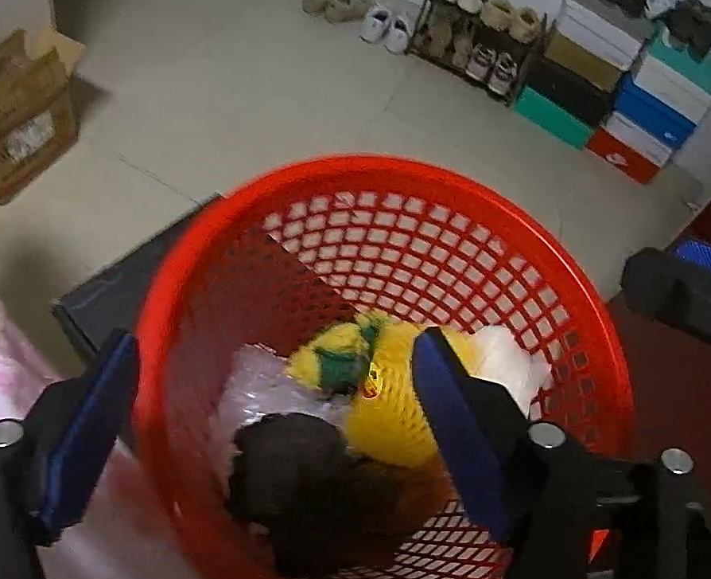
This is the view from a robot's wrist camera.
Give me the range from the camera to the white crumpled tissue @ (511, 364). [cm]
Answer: 23.6 centimeters
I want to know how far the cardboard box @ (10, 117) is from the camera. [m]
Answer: 0.731 meters
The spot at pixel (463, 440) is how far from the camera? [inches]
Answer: 3.6 inches
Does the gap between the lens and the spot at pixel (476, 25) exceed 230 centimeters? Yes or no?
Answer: no
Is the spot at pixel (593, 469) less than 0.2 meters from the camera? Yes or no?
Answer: yes
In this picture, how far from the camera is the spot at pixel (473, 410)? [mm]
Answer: 90 millimeters
